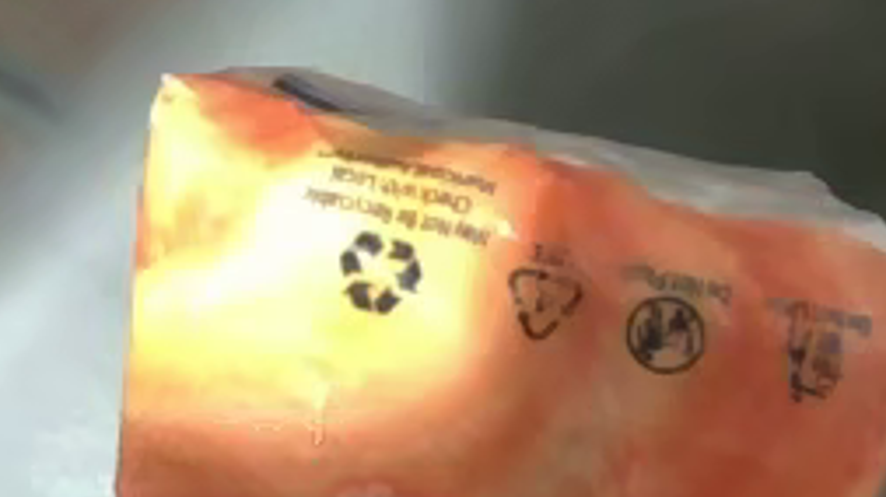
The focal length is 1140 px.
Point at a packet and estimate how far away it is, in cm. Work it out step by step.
Position in the image: (537, 358)
Edges: (123, 413), (883, 478)
Apparent size = √((883 - 123)² + (478 - 413)²) = 763 px
True size ≈ 4.5 cm
Distance from the camera = focal length · true size / apparent size = 1140 · 4.5 / 763 = 6.7 cm
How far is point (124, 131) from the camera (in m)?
0.172
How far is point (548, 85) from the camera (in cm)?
17.1
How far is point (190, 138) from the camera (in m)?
0.069
